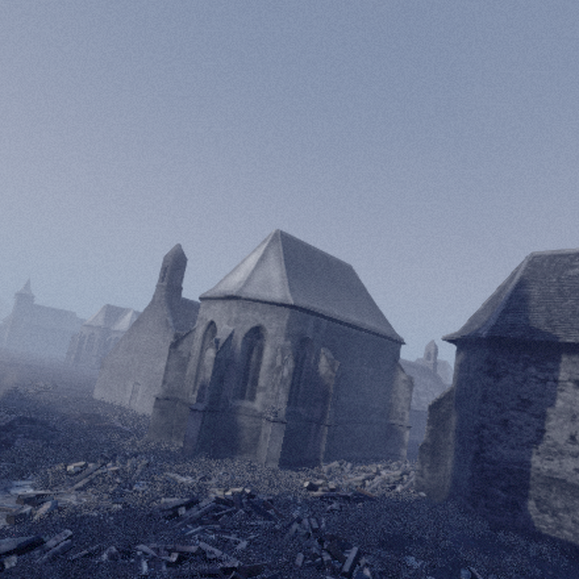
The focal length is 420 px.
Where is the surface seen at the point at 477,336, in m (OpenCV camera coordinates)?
(7.41, 1.88, 15.76)

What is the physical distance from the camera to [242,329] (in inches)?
795

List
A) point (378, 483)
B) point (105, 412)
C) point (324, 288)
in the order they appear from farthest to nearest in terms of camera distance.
point (105, 412) → point (324, 288) → point (378, 483)

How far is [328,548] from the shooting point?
950 centimetres

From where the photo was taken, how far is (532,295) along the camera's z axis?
16.2 meters

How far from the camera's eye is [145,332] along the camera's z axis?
34.1m

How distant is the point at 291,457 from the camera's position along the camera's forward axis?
20051mm

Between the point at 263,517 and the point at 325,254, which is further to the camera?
the point at 325,254

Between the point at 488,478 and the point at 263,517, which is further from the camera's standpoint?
the point at 488,478

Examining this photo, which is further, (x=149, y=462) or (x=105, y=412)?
(x=105, y=412)

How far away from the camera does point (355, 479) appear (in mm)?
16937

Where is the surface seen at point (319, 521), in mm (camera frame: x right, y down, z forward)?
(890, 6857, 11981)

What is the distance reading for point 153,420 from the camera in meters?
20.9

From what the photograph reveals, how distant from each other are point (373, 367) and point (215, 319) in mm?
9872

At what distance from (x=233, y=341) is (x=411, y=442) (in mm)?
26174

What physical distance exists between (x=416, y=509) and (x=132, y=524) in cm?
964

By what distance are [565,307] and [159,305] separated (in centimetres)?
2744

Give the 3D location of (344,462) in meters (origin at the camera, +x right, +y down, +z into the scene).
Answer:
(2.69, 8.49, 19.89)

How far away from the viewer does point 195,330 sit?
22.0m

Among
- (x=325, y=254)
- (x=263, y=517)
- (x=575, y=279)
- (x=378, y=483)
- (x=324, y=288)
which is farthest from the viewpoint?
(x=325, y=254)

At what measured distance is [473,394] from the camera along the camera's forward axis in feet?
53.6

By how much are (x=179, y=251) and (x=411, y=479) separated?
80.2 feet

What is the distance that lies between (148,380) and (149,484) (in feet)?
59.5
